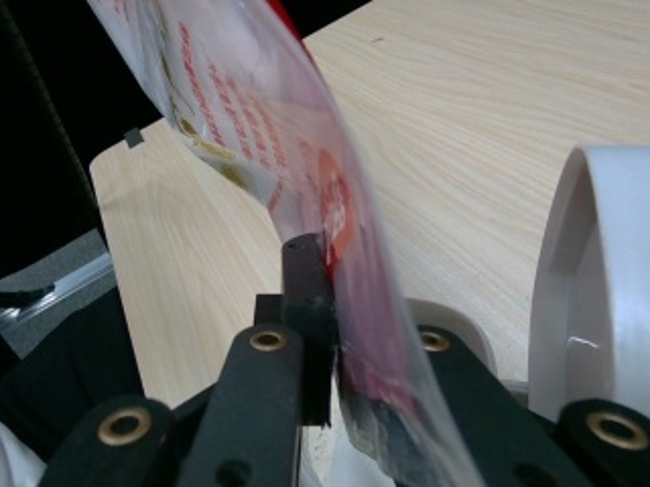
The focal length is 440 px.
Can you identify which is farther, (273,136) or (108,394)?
(108,394)

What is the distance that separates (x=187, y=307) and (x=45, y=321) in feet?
3.96

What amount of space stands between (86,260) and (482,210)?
1.38m

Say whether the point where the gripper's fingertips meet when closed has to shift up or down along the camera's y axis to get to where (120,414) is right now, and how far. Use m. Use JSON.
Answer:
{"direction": "down", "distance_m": 0.017}

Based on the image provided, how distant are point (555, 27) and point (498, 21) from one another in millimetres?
60

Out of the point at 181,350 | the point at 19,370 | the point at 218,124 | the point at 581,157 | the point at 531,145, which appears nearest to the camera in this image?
the point at 581,157

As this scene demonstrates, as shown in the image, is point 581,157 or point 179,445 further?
point 581,157

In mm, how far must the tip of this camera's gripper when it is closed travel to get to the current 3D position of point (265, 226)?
258

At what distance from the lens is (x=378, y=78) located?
47.4cm

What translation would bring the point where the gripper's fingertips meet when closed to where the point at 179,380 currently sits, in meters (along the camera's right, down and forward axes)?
(-0.095, 0.085, 0.173)

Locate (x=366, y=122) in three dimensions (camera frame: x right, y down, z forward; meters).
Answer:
(0.039, -0.115, 0.426)

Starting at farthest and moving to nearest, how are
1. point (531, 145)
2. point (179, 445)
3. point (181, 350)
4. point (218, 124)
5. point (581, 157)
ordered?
point (531, 145), point (181, 350), point (218, 124), point (581, 157), point (179, 445)

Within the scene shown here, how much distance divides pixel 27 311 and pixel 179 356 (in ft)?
4.33

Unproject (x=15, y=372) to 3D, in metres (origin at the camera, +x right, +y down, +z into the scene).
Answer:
(-0.312, 0.131, 0.416)

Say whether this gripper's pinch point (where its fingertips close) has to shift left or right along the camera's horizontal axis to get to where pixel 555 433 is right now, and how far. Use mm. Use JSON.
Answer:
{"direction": "right", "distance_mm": 32}

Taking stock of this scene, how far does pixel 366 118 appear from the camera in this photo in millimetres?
429

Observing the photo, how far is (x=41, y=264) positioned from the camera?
4.654 ft

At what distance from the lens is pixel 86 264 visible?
1.35 m

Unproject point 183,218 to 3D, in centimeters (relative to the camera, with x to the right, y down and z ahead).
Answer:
(-13.3, -2.4, 40.4)

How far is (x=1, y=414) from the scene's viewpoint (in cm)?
36.3

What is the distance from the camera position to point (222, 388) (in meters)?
0.06

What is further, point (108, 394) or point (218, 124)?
point (108, 394)

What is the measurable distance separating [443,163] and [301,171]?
271mm

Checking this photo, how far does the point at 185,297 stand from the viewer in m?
0.34

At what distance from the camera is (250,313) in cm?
30.7

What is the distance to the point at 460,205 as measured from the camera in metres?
0.33

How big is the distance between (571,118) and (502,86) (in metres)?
0.07
